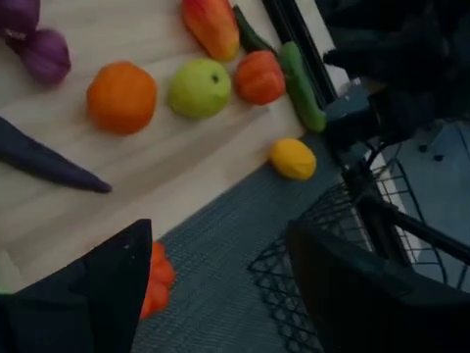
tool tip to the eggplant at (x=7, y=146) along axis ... 0.164 metres
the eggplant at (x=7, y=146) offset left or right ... left: 0.170 metres
